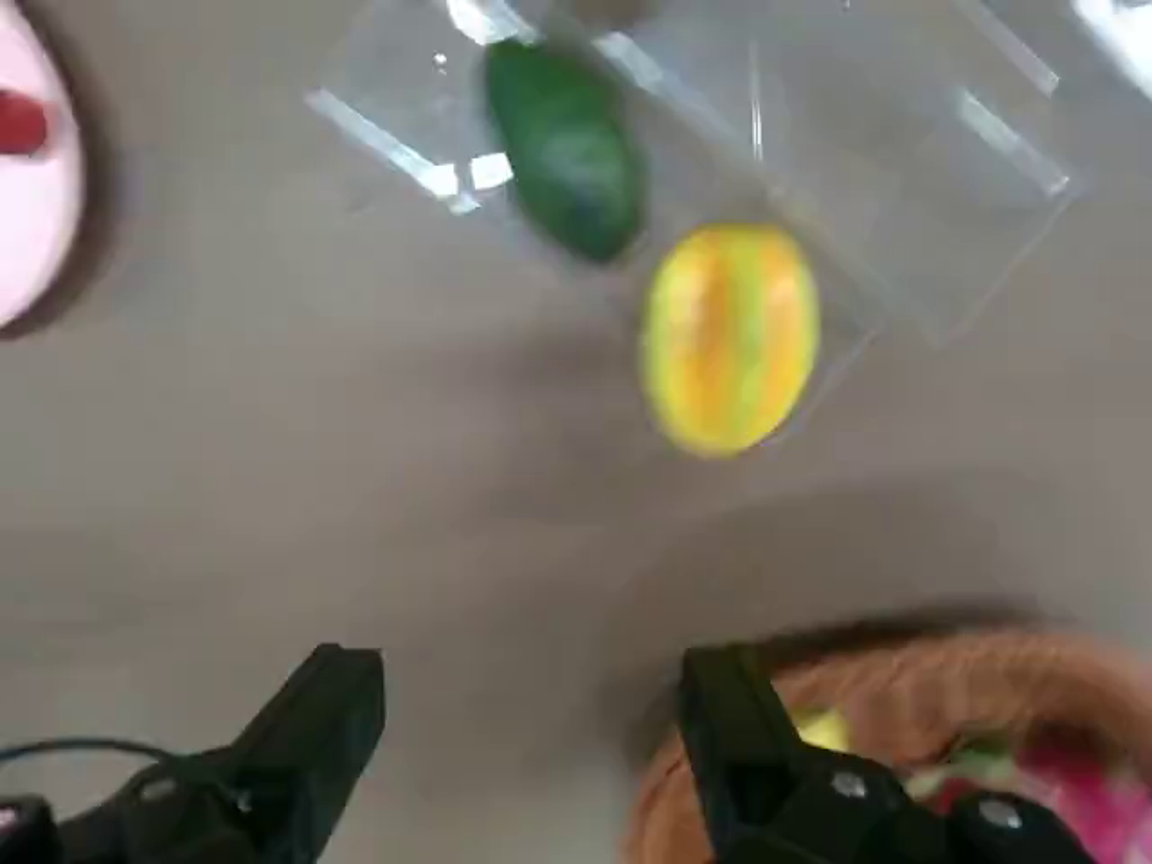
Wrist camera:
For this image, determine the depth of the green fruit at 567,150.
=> ~27.5 cm.
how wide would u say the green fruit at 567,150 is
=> ~4.9 cm.
